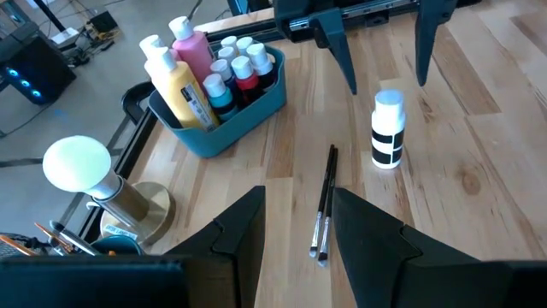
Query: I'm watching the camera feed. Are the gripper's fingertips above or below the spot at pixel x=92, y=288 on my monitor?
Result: above
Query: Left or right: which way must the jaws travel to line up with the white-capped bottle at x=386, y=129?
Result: right
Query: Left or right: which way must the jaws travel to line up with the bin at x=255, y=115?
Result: left
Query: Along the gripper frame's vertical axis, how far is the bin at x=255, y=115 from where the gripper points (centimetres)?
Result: down by 3.2 cm
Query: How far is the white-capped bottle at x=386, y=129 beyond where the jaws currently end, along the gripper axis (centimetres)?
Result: 18.4 cm
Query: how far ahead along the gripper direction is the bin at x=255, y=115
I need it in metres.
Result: 0.324 m
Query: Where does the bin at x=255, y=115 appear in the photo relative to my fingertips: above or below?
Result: above
